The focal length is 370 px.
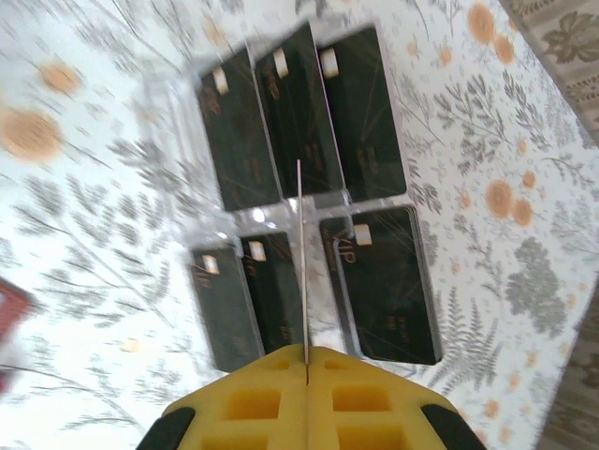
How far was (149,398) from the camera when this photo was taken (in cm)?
23.7

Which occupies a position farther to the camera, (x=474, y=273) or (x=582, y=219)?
(x=582, y=219)

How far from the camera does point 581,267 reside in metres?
0.45

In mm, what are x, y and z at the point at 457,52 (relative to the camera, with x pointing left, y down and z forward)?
(-153, -170, 357)

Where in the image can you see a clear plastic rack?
(248, 217)

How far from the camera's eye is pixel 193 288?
24.8 cm

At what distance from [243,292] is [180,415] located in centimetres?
15.4

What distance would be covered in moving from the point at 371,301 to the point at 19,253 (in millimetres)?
202

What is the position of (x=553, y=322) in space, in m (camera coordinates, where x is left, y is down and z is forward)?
(-0.297, 0.116, 0.428)

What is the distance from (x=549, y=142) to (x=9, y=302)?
525 mm

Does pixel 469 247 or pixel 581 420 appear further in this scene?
pixel 581 420

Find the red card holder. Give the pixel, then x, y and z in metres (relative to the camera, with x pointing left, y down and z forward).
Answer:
[7,305], at (0.166, 0.045, 0.204)

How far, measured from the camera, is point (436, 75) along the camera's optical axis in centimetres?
34.5

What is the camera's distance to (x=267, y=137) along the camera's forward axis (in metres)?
0.19

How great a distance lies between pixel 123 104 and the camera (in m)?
0.23

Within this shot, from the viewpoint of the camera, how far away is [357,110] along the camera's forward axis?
0.598 ft

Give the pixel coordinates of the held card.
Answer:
(301,245)

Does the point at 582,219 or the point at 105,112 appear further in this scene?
the point at 582,219

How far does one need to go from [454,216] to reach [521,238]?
0.353 ft

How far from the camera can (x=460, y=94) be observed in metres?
0.36
